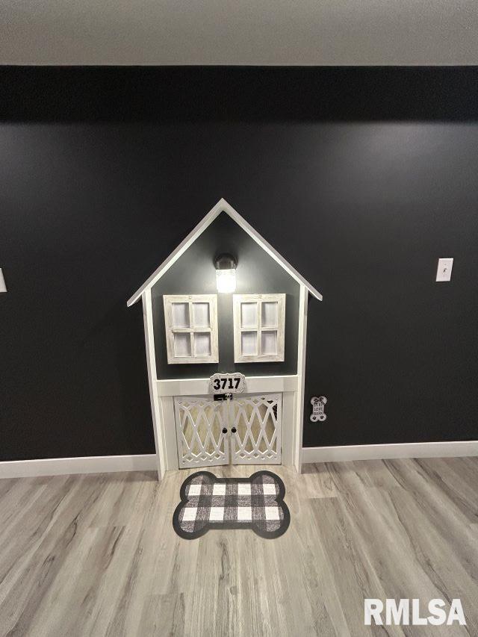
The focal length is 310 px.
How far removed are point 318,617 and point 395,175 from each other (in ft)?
6.88

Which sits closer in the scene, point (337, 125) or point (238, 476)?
point (337, 125)

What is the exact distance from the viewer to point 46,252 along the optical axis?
5.57 feet

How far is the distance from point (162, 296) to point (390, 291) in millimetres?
1347

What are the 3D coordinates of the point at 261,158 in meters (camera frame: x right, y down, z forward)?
(0.12, -0.84, 1.61)

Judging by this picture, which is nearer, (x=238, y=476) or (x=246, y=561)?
(x=246, y=561)

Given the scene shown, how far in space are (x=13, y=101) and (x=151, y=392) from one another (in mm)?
1628

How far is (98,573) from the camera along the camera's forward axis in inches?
55.5

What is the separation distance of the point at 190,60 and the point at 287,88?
0.48 meters

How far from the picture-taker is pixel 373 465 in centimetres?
203

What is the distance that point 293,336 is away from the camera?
1820 millimetres

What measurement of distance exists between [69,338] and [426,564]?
2178 mm

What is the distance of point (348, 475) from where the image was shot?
195 cm

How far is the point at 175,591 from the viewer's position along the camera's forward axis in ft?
4.36

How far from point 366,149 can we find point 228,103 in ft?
2.48

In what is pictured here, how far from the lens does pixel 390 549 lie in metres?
1.50

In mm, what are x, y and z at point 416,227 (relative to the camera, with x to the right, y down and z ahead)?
(1010, -519, 1745)

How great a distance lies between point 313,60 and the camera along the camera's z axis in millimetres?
1478

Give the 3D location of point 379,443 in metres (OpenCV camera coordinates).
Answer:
(0.95, 0.85, 2.07)

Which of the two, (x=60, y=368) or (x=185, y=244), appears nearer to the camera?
(x=185, y=244)

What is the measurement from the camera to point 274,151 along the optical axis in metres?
1.60
